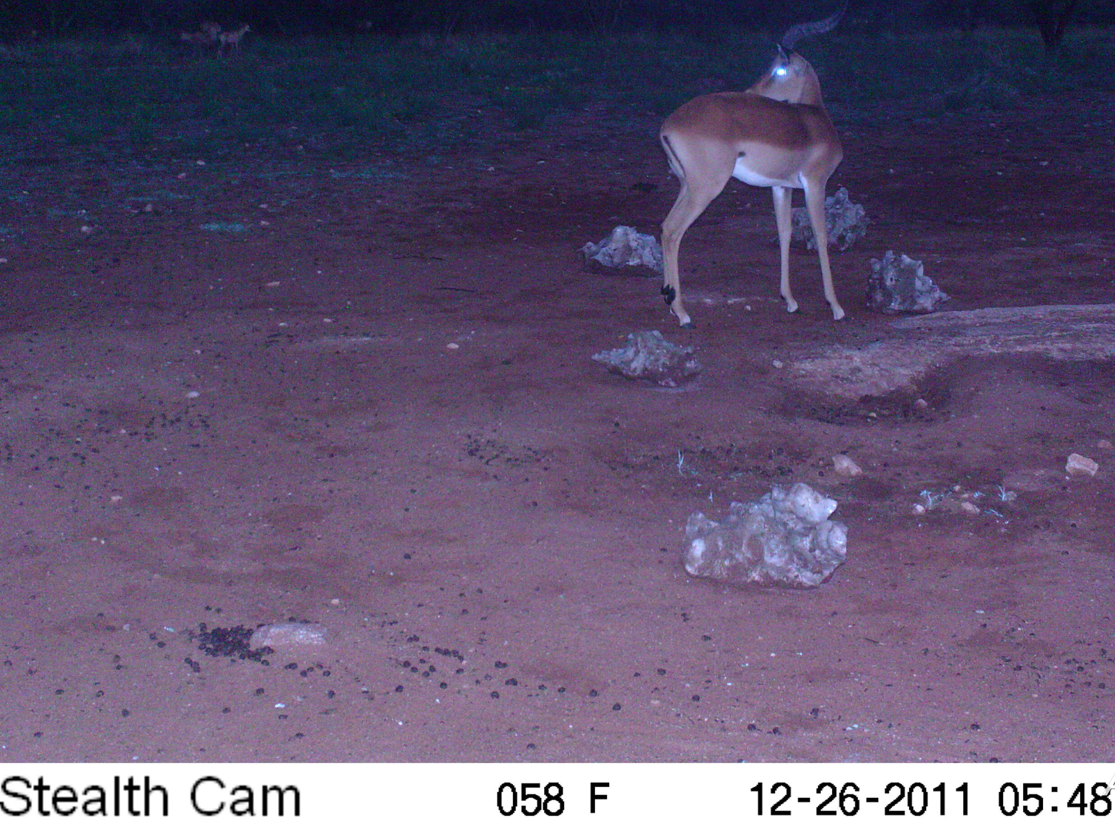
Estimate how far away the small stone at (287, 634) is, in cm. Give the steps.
Edges: (249, 639), (325, 631)
Real size ~ 22.6 cm
Size in pixels = sqrt((325 - 249)**2 + (639 - 631)**2) = 76 px
Focal length ~ 1190 px
Distance = focal length * real size / size in pixels = 1190 * 22.6 / 76 = 353.9 cm
